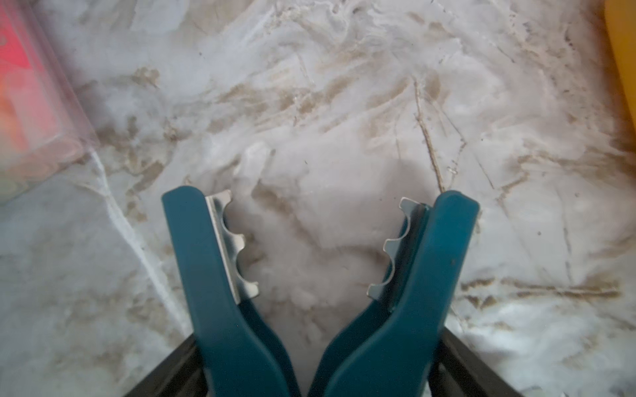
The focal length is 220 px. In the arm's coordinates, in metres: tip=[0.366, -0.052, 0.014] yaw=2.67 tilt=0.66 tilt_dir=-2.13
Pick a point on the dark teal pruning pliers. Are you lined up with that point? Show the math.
Dark teal pruning pliers: at (214, 292)
Where the gripper would land if it went straight down: (314, 331)
Gap right in the picture ~ -0.036 m
Gap up in the picture ~ 0.020 m
Picture right, in the arm's axes = (cos(yaw), sin(yaw)) = (cos(2.67), sin(2.67)) = (-0.891, 0.454)
Picture up, in the arm's axes = (-sin(yaw), cos(yaw)) = (-0.454, -0.891)
Move = gap right * picture right + gap up * picture up = -0.036 * (-0.891, 0.454) + 0.020 * (-0.454, -0.891) = (0.023, -0.034) m
New position = tip + move = (0.366, -0.052) + (0.023, -0.034) = (0.389, -0.086) m
Length of the move = sqrt(0.023**2 + (-0.034)**2) = 0.041 m
Lined up (within 0.02 m)? 0.041 >= 0.02, so no
